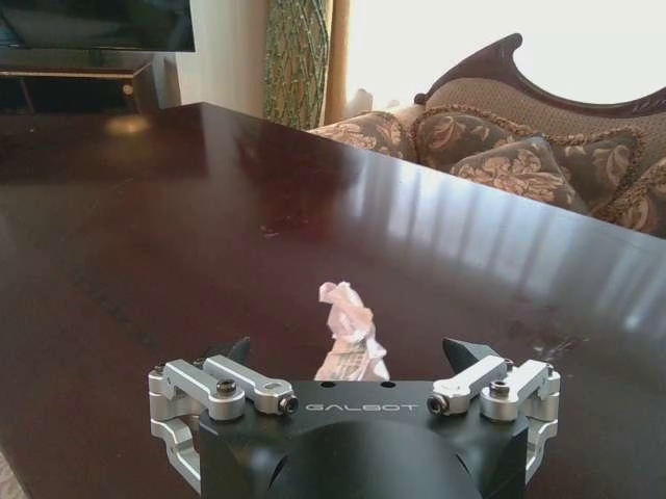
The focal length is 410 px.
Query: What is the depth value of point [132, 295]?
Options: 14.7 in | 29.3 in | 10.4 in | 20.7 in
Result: 10.4 in
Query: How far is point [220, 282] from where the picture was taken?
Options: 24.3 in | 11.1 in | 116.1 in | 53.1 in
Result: 11.1 in
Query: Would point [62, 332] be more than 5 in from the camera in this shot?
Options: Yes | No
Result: Yes
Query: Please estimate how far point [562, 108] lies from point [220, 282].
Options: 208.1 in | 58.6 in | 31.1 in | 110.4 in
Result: 58.6 in
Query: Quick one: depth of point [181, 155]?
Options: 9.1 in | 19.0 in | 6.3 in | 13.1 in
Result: 19.0 in
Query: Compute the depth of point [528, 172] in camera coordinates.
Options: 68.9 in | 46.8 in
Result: 46.8 in
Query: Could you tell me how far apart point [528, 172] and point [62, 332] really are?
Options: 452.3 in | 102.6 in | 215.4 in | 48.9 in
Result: 48.9 in
